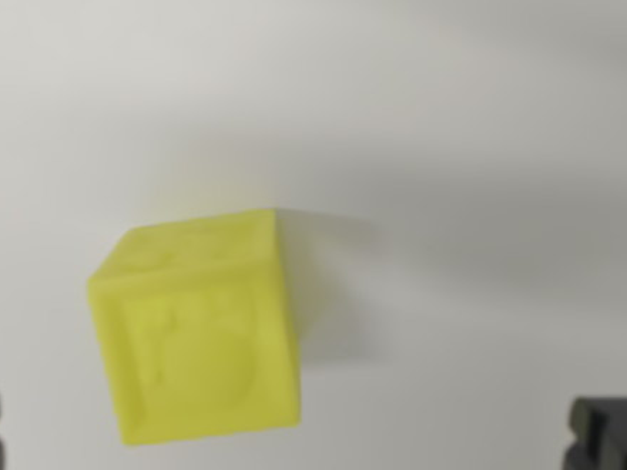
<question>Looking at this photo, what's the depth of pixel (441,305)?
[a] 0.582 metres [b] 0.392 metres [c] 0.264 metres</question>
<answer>c</answer>
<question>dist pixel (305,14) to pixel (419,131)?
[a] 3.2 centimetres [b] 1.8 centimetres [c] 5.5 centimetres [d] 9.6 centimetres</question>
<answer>c</answer>
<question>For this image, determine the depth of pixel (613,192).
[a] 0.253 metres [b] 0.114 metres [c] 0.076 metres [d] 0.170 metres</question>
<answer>a</answer>
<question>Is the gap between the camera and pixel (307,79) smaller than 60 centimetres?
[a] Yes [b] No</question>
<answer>a</answer>
